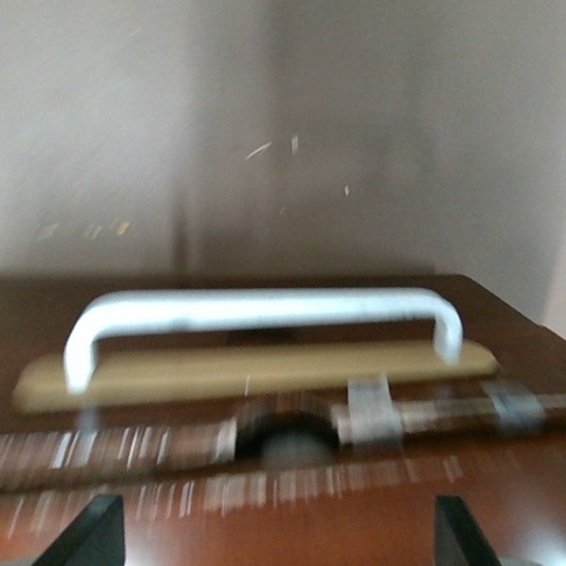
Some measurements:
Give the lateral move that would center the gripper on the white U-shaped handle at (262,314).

Left by 1.0 cm.

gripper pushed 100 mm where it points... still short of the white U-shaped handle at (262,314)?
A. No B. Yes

A. No

